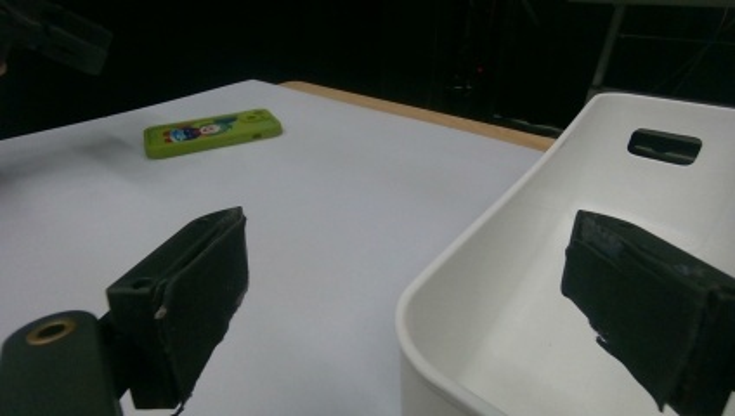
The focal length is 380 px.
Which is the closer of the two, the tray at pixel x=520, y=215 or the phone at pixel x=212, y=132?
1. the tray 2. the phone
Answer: 1
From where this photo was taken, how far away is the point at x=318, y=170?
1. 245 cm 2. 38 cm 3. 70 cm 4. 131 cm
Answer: 2
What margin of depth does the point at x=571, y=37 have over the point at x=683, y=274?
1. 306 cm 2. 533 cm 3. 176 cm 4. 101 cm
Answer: 3
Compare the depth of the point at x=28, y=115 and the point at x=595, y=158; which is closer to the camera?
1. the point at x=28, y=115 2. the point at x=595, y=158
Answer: 2
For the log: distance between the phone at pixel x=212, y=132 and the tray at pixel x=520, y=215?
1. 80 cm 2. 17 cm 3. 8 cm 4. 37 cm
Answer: 4
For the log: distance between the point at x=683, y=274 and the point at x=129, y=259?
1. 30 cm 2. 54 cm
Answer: 1
